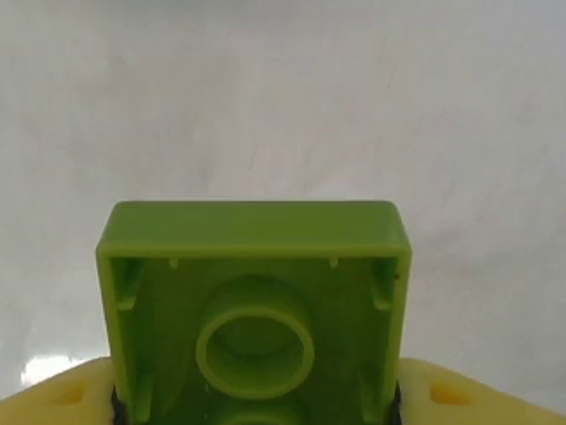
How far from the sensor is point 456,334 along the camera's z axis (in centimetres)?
24.8

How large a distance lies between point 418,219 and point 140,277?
0.557 feet

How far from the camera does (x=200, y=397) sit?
82 millimetres

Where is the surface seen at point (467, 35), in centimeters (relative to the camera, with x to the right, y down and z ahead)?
(6.0, -5.7, 22.0)

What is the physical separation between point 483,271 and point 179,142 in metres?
0.114

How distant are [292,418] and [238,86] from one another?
0.145 meters

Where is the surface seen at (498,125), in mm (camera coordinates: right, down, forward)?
(72, -29, 230)

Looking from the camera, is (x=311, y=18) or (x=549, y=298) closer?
(x=311, y=18)

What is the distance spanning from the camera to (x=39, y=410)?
76 millimetres

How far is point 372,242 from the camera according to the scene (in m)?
0.072

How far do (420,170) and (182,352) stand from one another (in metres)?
0.162

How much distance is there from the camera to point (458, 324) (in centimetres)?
24.7

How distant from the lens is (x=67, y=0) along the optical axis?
19.4cm

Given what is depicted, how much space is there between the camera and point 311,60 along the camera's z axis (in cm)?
21.3

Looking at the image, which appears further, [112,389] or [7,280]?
[7,280]

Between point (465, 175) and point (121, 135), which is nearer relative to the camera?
point (121, 135)

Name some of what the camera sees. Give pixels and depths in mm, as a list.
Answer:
- green lego [255,315]: 74 mm

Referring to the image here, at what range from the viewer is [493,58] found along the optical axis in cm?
22.4
